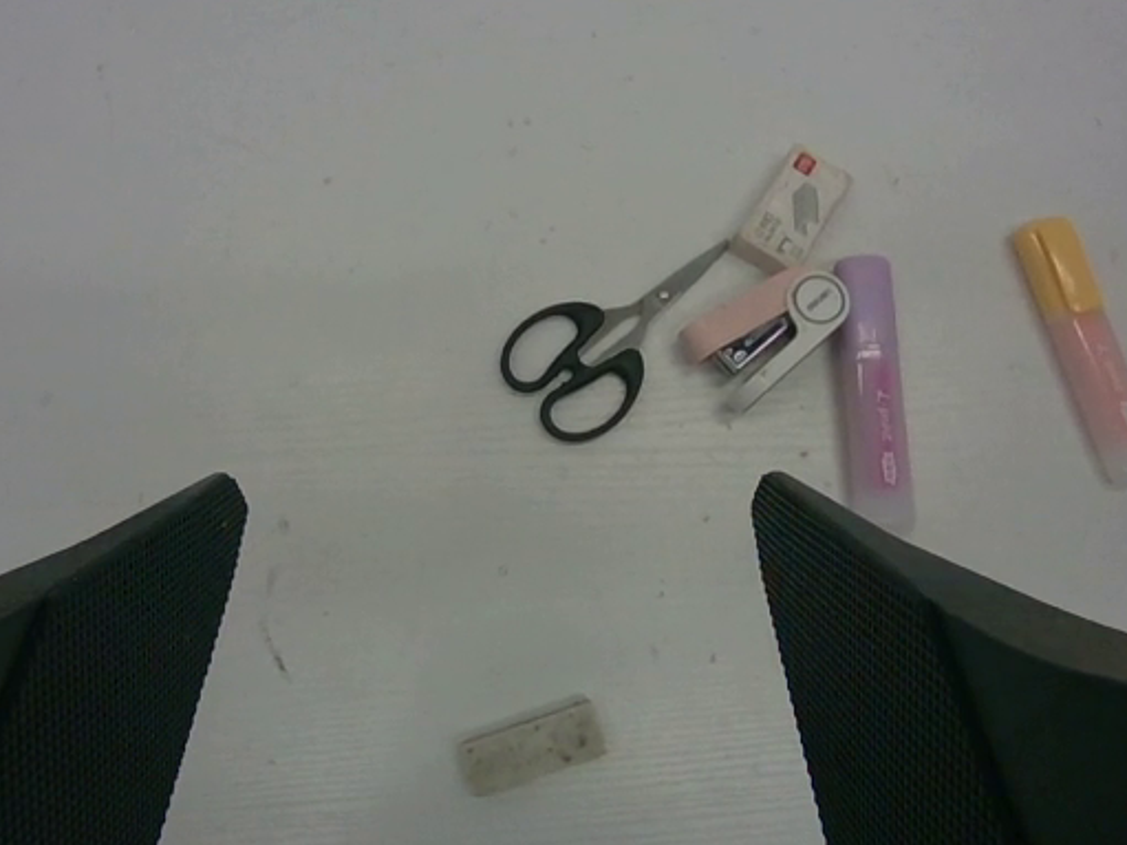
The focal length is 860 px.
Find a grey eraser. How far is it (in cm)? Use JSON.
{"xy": [530, 744], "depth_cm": 32.9}
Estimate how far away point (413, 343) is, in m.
0.371
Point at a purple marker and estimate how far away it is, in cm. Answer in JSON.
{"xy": [874, 393], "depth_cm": 35.1}
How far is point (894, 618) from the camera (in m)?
0.096
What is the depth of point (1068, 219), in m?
0.382
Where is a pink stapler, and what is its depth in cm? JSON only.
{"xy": [768, 325], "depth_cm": 35.1}
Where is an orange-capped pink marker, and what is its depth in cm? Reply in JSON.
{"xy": [1086, 347], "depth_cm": 35.9}
